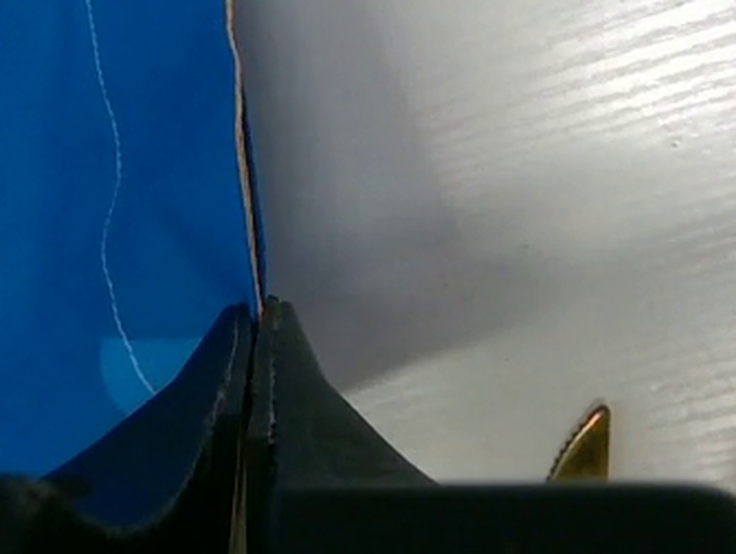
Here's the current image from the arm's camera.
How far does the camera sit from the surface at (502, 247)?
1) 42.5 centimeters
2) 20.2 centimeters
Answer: 2) 20.2 centimeters
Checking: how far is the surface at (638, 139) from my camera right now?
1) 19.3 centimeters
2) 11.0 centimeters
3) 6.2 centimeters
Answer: 1) 19.3 centimeters
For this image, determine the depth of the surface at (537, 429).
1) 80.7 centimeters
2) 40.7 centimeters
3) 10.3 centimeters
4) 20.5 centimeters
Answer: 4) 20.5 centimeters
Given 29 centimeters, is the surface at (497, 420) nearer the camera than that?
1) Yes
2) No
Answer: 1) Yes
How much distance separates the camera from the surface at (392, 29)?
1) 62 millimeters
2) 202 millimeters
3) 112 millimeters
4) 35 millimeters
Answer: 2) 202 millimeters
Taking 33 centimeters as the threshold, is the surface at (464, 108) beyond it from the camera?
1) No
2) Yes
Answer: 1) No
